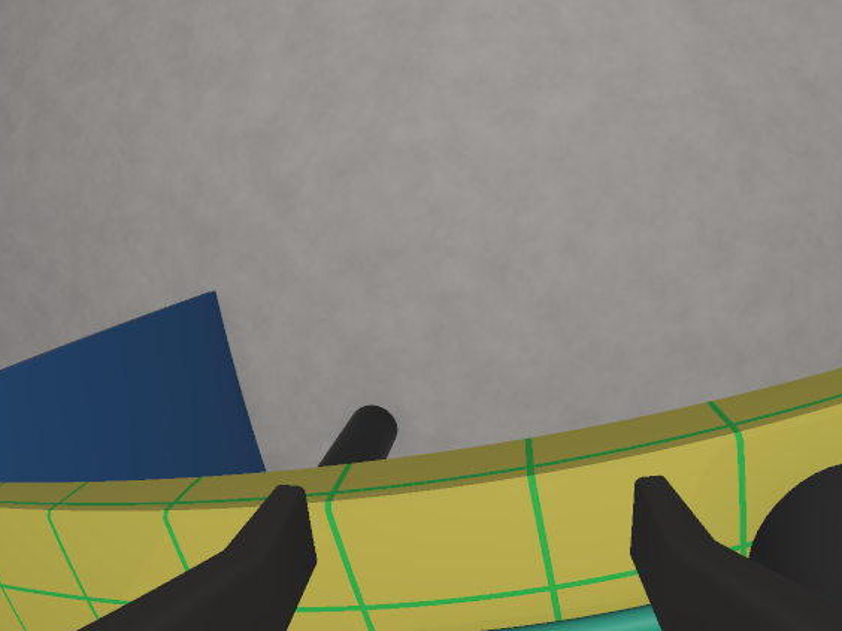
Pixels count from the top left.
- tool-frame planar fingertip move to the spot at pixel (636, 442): 4.7 cm right and 0.1 cm up.
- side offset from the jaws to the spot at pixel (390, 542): 2.4 cm left.
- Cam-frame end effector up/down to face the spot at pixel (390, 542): Down.
